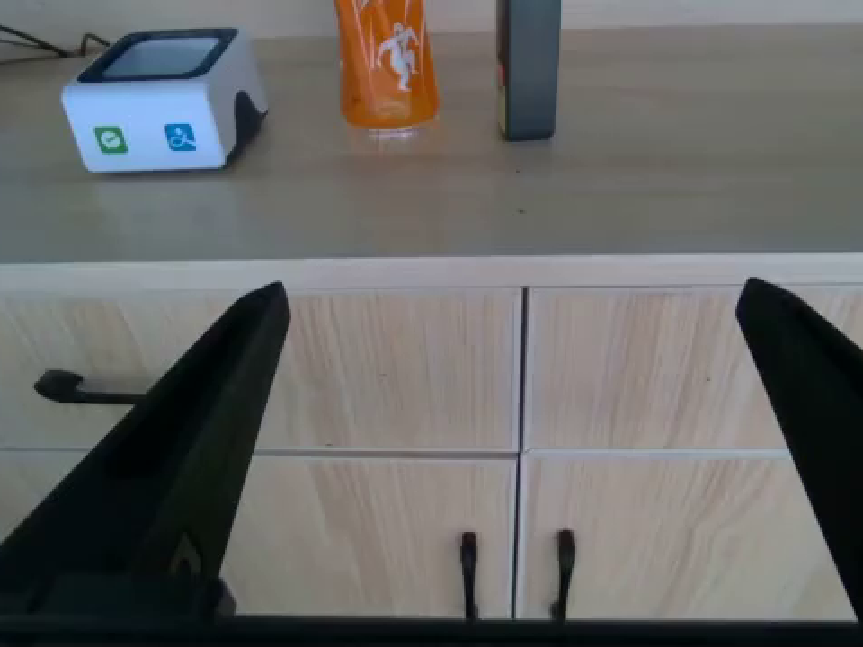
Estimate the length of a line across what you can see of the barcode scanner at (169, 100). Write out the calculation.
Actual span ~ 13.2 cm
Opposite edges: (63, 105), (265, 96)
Apparent span = sqrt((265 - 63)**2 + (105 - 96)**2) = 202 px
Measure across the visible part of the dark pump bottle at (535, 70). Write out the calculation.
Actual span ~ 3.9 cm
Opposite edges: (498, 70), (558, 70)
Apparent span = 558 - 498 = 60 px
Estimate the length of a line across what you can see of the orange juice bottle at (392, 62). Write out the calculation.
Actual span ~ 5.8 cm
Opposite edges: (343, 66), (432, 60)
Apparent span = sqrt((432 - 343)**2 + (66 - 60)**2) = 89 px
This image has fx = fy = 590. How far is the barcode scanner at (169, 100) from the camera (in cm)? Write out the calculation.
Distance = focal length * actual span / apparent span = 590 * 13.2 / 202 = 38.6 cm
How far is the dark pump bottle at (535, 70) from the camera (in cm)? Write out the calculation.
Distance = focal length * actual span / apparent span = 590 * 3.9 / 60 = 38.4 cm
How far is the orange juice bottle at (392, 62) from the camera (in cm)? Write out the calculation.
Distance = focal length * actual span / apparent span = 590 * 5.8 / 89 = 38.4 cm
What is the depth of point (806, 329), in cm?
10.3
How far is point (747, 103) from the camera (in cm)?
47.5
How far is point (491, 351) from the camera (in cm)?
35.3
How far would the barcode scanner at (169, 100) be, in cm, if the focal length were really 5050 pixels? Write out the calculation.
Distance = focal length * actual span / apparent span = 5050 * 13.2 / 202 = 330.0 cm
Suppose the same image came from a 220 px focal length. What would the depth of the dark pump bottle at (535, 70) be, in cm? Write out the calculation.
Distance = focal length * actual span / apparent span = 220 * 3.9 / 60 = 14.3 cm
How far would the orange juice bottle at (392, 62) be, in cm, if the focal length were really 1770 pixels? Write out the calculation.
Distance = focal length * actual span / apparent span = 1770 * 5.8 / 89 = 115.3 cm
